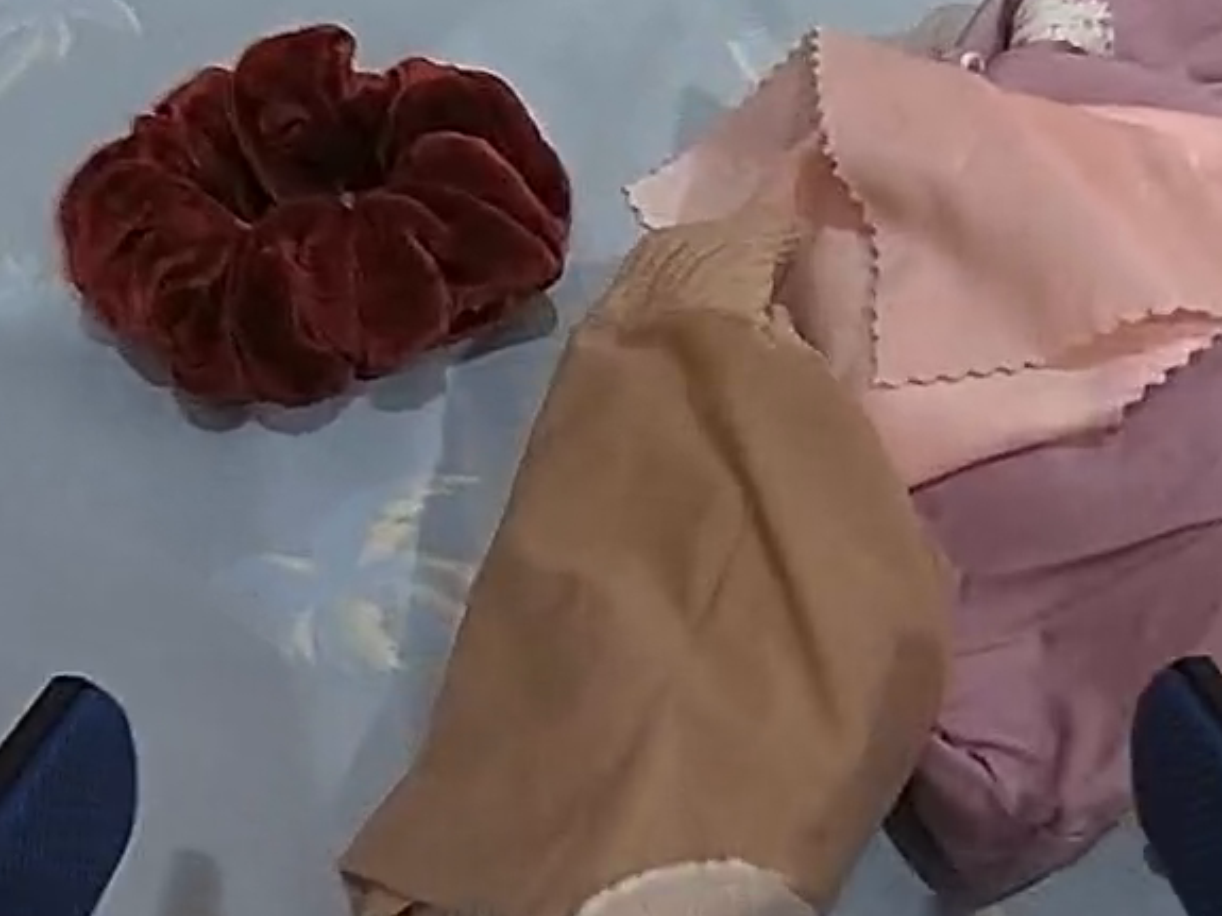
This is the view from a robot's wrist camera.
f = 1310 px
If every pixel's y is replaced by the image height minus y, which side of the tan stocking at <670, 647> does the purple drawstring pouch at <1159, 455> land on, right or left? -> right
Scanning the image left to right, which of the tan stocking at <670, 647> or the dark red scrunchie at <309, 232> would the arm reach last? -> the tan stocking
To help a person at the camera spot the dark red scrunchie at <309, 232>, should I tell them it's right or left of the purple drawstring pouch at <1159, 455>? -> left
If the items were listed from top to bottom as they appear in the image, would the tan stocking at <670, 647> come after the dark red scrunchie at <309, 232>? -> yes
